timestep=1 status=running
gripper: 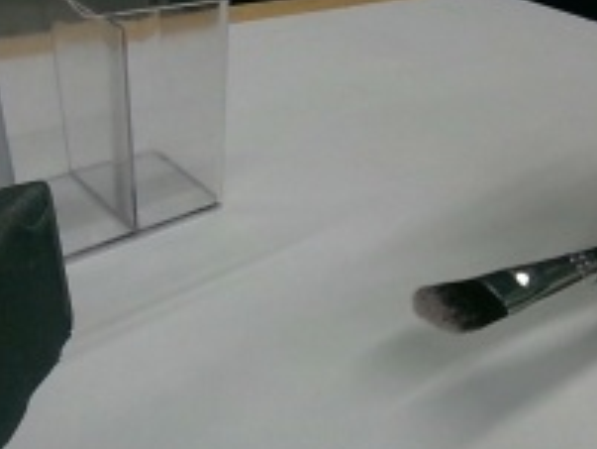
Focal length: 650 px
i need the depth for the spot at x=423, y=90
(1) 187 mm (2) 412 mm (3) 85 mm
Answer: (2)
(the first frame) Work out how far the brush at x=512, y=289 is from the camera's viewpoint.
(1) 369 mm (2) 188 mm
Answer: (2)
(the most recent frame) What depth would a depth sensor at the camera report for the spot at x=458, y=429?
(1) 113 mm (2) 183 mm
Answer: (2)
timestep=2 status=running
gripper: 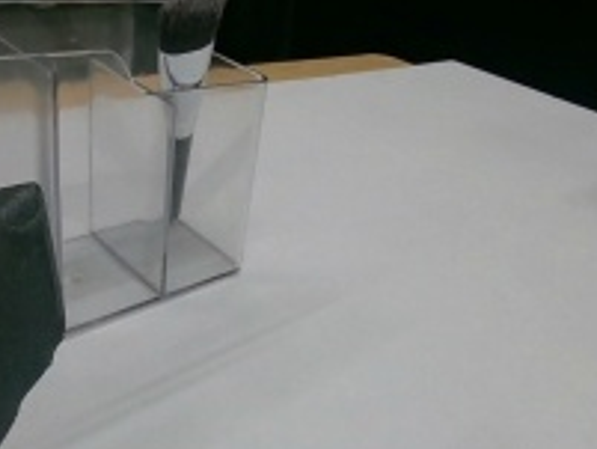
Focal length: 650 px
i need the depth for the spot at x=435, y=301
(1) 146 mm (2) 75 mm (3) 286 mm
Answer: (3)
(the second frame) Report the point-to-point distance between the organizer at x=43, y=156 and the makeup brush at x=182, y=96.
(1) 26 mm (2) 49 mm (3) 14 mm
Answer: (2)
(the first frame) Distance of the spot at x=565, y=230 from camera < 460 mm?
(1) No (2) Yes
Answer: (2)
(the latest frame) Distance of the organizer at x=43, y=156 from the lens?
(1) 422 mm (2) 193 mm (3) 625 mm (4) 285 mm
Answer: (2)
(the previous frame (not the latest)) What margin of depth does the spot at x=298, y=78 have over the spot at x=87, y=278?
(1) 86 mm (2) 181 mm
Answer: (2)
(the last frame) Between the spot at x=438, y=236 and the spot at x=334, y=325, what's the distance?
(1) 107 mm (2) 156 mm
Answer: (1)
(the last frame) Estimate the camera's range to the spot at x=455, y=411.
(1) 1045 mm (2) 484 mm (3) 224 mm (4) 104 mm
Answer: (3)
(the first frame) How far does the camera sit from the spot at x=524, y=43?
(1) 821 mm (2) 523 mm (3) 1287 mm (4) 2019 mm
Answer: (2)
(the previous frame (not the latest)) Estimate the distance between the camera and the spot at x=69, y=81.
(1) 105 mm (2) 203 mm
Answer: (2)
